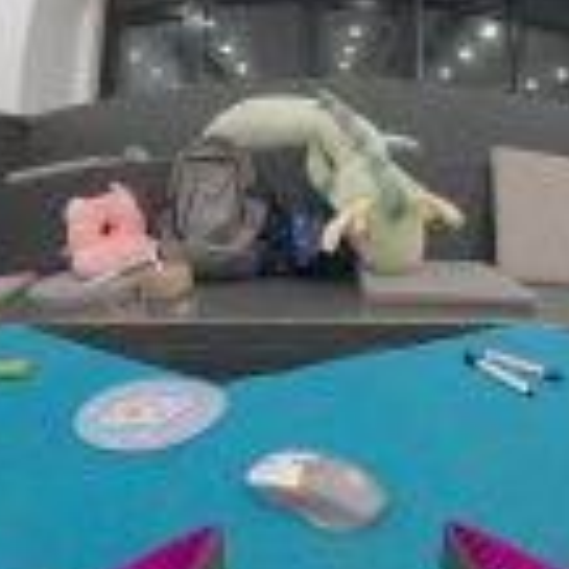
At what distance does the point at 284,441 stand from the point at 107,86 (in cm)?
306.6

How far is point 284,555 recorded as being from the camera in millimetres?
306

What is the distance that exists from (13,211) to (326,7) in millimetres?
2302

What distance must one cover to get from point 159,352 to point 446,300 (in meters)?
0.681

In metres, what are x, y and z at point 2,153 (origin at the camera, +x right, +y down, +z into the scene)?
(-1.384, -0.693, 1.846)

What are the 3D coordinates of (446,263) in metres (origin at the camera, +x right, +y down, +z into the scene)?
(0.524, -0.080, 1.435)

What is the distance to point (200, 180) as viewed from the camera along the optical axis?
136.9 cm

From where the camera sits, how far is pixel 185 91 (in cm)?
198.4

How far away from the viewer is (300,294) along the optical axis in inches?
46.38

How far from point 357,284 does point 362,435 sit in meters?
0.845

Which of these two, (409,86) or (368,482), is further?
(409,86)

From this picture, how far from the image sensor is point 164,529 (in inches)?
13.16

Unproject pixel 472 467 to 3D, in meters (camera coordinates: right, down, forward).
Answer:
(0.189, 0.181, 0.407)

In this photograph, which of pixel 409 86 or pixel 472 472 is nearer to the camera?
pixel 472 472

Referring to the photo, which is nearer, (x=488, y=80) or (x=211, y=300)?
(x=211, y=300)

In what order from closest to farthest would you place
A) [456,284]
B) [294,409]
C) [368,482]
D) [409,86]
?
[368,482] < [294,409] < [456,284] < [409,86]

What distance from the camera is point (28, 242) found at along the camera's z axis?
5.174 ft

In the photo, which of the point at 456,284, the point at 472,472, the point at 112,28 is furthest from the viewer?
the point at 112,28

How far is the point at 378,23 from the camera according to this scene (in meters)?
2.665

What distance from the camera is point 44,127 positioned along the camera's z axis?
2032mm

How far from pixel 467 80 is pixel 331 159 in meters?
2.036

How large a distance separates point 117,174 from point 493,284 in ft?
4.174

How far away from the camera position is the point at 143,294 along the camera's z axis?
1.185 meters
